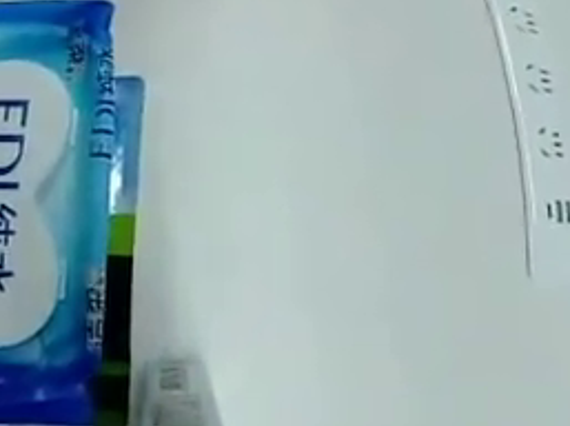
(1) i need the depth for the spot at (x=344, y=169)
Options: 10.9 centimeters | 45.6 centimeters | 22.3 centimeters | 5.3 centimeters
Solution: 22.3 centimeters
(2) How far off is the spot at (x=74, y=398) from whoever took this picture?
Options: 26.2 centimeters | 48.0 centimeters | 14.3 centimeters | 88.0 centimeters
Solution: 14.3 centimeters
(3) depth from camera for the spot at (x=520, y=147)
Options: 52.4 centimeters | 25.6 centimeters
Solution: 25.6 centimeters
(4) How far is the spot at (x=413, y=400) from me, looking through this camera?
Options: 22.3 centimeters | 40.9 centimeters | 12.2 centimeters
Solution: 22.3 centimeters
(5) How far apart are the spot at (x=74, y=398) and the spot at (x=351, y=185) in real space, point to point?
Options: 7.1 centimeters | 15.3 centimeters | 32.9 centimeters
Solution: 15.3 centimeters
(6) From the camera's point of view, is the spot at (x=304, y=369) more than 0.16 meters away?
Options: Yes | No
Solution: Yes
